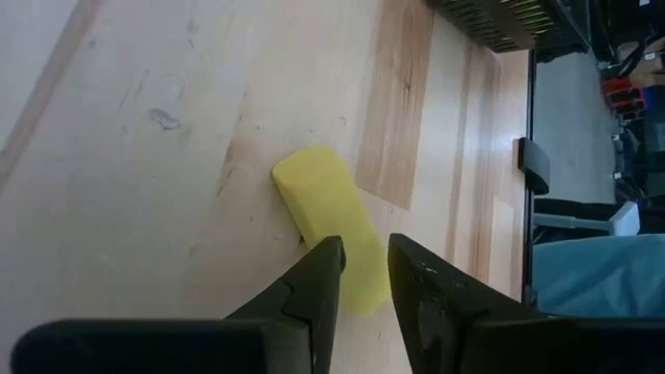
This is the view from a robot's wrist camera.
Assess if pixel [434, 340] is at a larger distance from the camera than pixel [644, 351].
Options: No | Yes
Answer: Yes
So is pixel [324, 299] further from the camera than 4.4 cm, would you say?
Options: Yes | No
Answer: Yes
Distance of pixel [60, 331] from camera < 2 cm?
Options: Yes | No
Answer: No
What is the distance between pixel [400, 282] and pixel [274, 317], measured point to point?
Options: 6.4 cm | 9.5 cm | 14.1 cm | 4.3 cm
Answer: 4.3 cm
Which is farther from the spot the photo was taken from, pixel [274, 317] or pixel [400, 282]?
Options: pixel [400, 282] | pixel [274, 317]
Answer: pixel [400, 282]
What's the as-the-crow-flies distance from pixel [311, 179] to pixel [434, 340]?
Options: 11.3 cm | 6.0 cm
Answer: 6.0 cm
